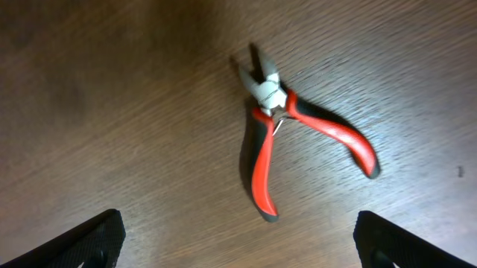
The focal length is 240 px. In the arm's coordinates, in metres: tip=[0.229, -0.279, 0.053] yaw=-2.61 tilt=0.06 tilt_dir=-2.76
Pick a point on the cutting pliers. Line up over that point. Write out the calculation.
Cutting pliers: pixel (277, 97)
Spot straight below the gripper: (230, 146)
Error right in the image ≈ 0.024 m
Error up in the image ≈ 0.035 m
Image right, in the arm's axes = (cos(yaw), sin(yaw)) = (cos(-2.61), sin(-2.61)) = (-0.862, -0.507)
Image up, in the arm's axes = (-sin(yaw), cos(yaw)) = (0.507, -0.862)
Move = error right * image right + error up * image up = 0.024 * (-0.862, -0.507) + 0.035 * (0.507, -0.862) = (-0.003, -0.042) m
Goal = tip + move = (0.229, -0.279) + (-0.003, -0.042) = (0.226, -0.321) m
Length of the move = sqrt((-0.003)^2 + (-0.042)^2) = 0.042 m
Already lined up (within 0.02 m)? 0.042 >= 0.02, so no
